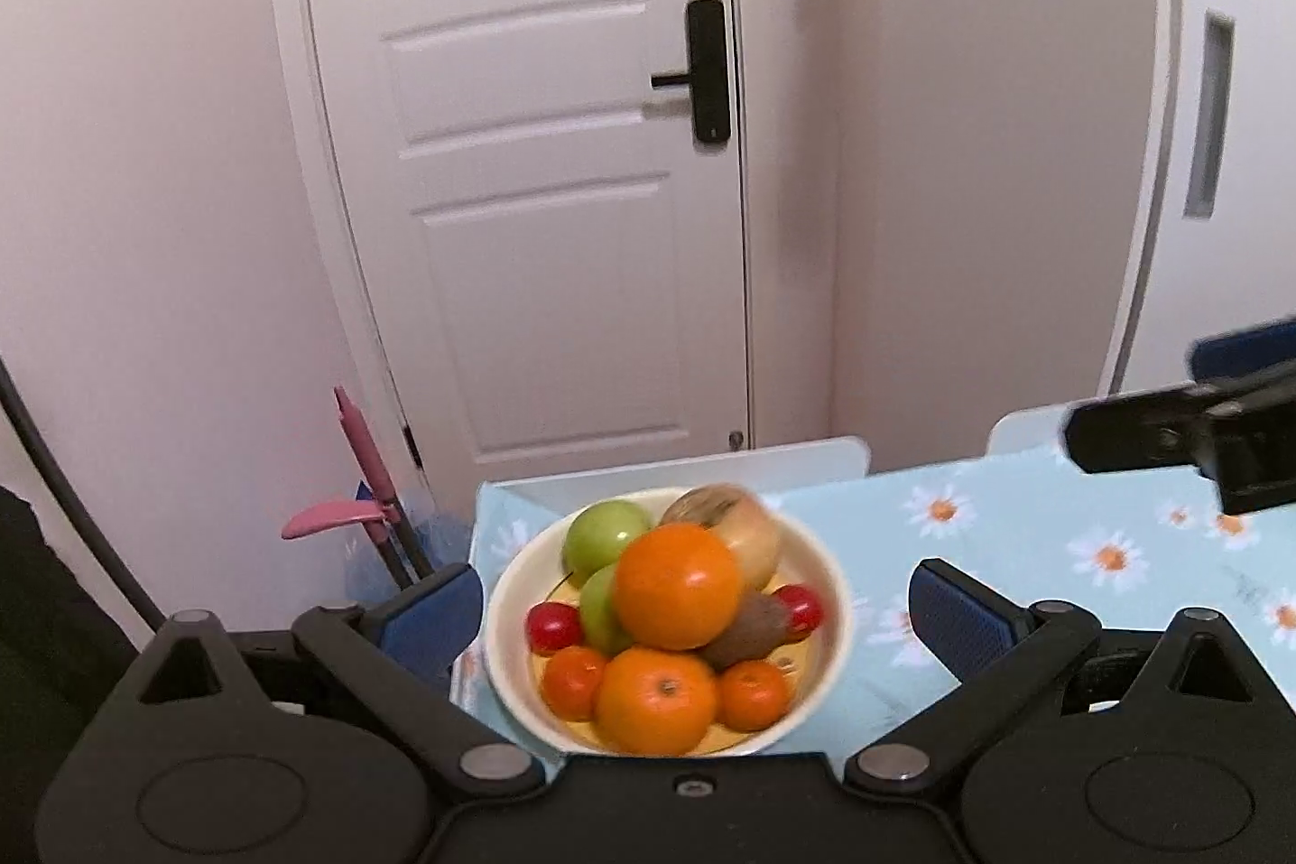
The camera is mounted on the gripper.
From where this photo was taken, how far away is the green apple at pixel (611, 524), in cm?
About 38.4 cm
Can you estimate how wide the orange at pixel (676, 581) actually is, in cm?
About 6.0 cm
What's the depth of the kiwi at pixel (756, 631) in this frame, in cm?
About 32.1 cm
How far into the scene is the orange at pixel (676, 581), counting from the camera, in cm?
About 29.6 cm
